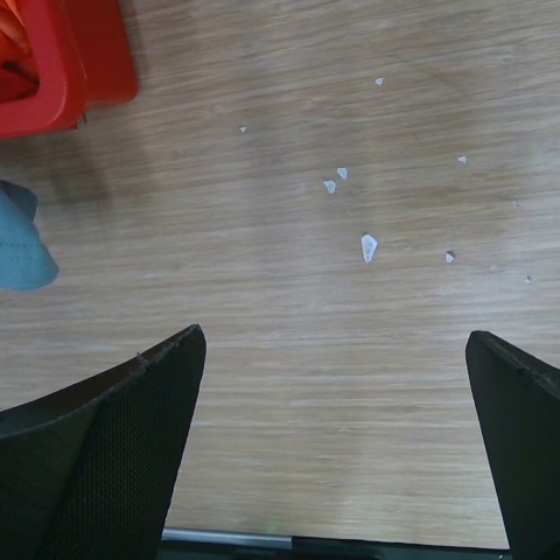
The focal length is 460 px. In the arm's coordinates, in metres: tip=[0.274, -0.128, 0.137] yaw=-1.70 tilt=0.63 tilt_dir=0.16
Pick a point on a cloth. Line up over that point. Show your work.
Cloth: pixel (13, 259)
Where the gripper would land: (385, 256)
Gap right in the image: about -0.169 m
Gap up in the image: about 0.008 m
Image right, in the arm's axes = (cos(yaw), sin(yaw)) = (cos(-1.70), sin(-1.70)) = (-0.129, -0.992)
Image up, in the arm's axes = (-sin(yaw), cos(yaw)) = (0.992, -0.129)
Move = gap right * image right + gap up * image up = -0.169 * (-0.129, -0.992) + 0.008 * (0.992, -0.129) = (0.030, 0.167) m
Goal = tip + move = (0.274, -0.128) + (0.030, 0.167) = (0.304, 0.039) m
Distance to move = sqrt(0.030^2 + 0.167^2) = 0.170 m
Lined up to begin with (within 0.02 m)? 0.170 >= 0.02, so no
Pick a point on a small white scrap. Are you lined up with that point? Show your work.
Small white scrap: pixel (368, 242)
Where the gripper would land: (385, 256)
Gap right in the image: about -0.010 m
Gap up in the image: about 0.008 m
Image right, in the arm's axes = (cos(yaw), sin(yaw)) = (cos(-1.70), sin(-1.70)) = (-0.129, -0.992)
Image up, in the arm's axes = (-sin(yaw), cos(yaw)) = (0.992, -0.129)
Move = gap right * image right + gap up * image up = -0.010 * (-0.129, -0.992) + 0.008 * (0.992, -0.129) = (0.009, 0.009) m
Goal = tip + move = (0.274, -0.128) + (0.009, 0.009) = (0.283, -0.119) m
Distance to move = sqrt(0.009^2 + 0.009^2) = 0.013 m
Lined up (within 0.02 m)? 0.013 < 0.02, so yes
